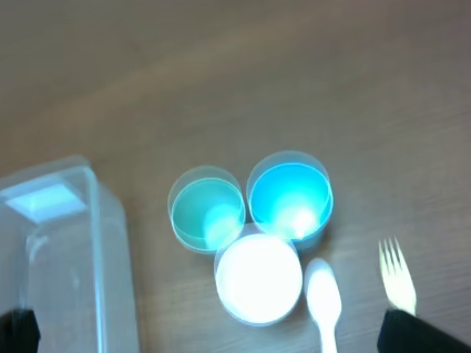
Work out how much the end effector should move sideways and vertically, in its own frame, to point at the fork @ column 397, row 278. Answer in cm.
To line the gripper up with the fork @ column 397, row 278 in its own frame, it should move 19.0 centimetres to the right and 14.8 centimetres down.
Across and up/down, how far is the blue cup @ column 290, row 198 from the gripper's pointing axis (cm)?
Move the gripper 9.0 centimetres to the right and 8.5 centimetres down.
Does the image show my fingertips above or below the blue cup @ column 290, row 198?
In the image, the fingertips are below the blue cup @ column 290, row 198.
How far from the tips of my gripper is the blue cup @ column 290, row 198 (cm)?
29.6 centimetres, roughly.
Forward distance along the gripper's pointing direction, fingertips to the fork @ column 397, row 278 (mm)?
Approximately 217 millimetres.
